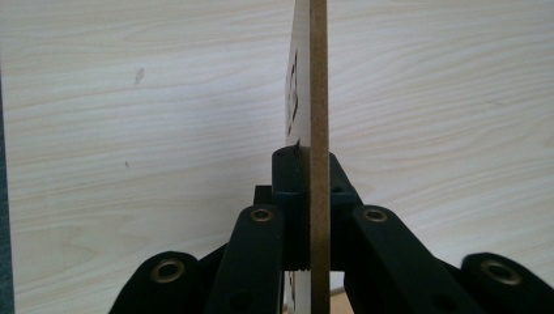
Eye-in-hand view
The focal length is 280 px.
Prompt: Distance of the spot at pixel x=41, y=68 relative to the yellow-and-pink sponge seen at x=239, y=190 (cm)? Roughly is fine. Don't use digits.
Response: Not in frame

Prompt: Guess how far the spot at pixel x=153, y=166 is from the lens. Use cm. Roughly is fine. Don't use digits.
Response: Twenty-four centimetres

